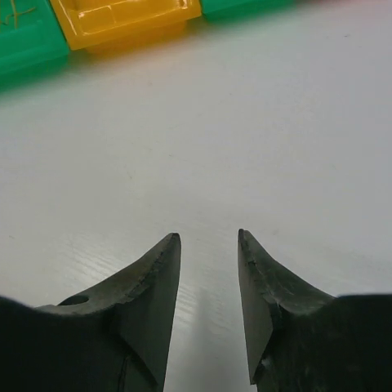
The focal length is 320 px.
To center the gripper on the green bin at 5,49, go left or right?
Left.
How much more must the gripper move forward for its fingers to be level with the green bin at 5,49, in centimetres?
Approximately 17.9 cm.
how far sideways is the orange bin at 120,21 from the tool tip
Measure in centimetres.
Left 7.9 cm.
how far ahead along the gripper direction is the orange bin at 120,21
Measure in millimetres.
Approximately 213 mm.
